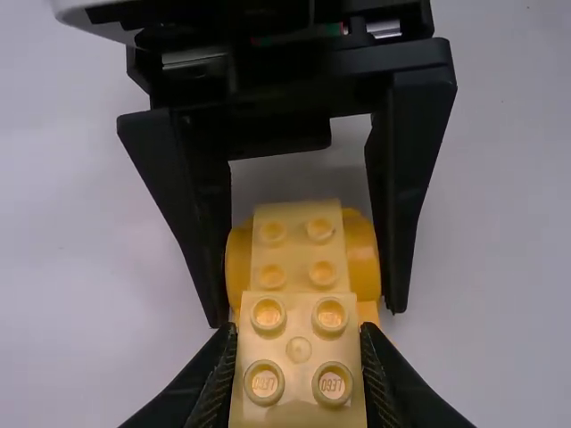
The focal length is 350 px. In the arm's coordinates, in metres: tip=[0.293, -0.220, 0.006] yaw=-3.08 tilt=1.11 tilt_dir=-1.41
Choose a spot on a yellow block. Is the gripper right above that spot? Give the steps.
Yellow block: pixel (298, 378)
Where the gripper would land: (294, 343)
Offset right in the picture ≈ 0.001 m
Offset up in the picture ≈ -0.010 m
Picture right, in the arm's axes = (cos(yaw), sin(yaw)) = (cos(-3.08), sin(-3.08)) = (-0.998, -0.062)
Picture up, in the arm's axes = (-sin(yaw), cos(yaw)) = (0.062, -0.998)
Move = offset right · picture right + offset up · picture up = 0.001 · (-0.998, -0.062) + (-0.010) · (0.062, -0.998) = (-0.002, 0.010) m
New position = tip + move = (0.293, -0.220) + (-0.002, 0.010) = (0.291, -0.210) m
Length of the move = √((-0.002)² + 0.010²) = 0.010 m
Lined up (within 0.02 m)? 0.010 < 0.02, so yes
